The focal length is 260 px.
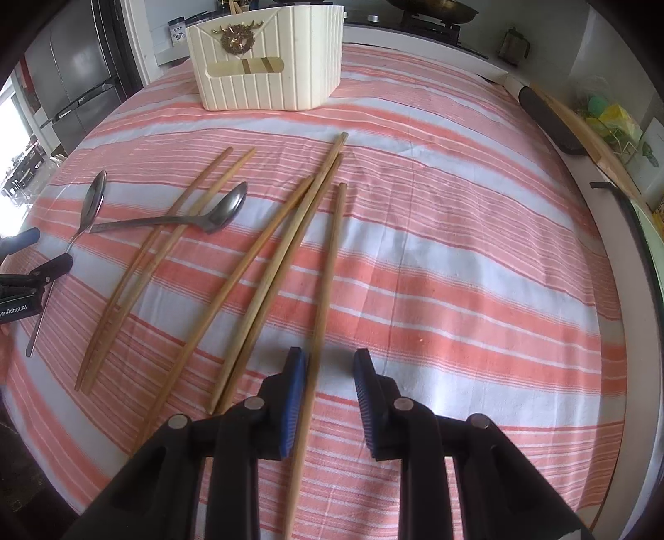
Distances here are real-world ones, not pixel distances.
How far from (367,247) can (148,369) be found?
0.153 m

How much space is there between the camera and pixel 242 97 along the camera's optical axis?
21.5cm

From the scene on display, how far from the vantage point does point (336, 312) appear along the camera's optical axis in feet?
0.446

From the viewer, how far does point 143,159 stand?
19.9 centimetres

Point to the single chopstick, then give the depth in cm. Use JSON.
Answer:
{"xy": [327, 266], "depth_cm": 14.7}

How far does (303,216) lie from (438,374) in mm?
125

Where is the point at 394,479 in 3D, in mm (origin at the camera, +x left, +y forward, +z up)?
(-33, 97, -95)

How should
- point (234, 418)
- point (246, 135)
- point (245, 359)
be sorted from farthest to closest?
1. point (246, 135)
2. point (245, 359)
3. point (234, 418)

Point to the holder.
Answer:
(270,62)

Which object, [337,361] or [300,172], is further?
[300,172]

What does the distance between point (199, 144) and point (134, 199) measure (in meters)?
0.083

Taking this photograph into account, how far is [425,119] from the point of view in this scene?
224 mm

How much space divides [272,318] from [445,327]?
0.314 ft

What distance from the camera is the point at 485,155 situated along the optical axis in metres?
0.206

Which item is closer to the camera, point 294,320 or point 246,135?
point 294,320

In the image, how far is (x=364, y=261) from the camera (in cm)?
14.9

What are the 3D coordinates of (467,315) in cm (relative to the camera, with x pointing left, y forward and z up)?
(-8.2, 13.4, -1.7)

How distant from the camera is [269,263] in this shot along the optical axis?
0.475ft

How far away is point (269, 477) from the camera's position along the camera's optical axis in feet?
0.321
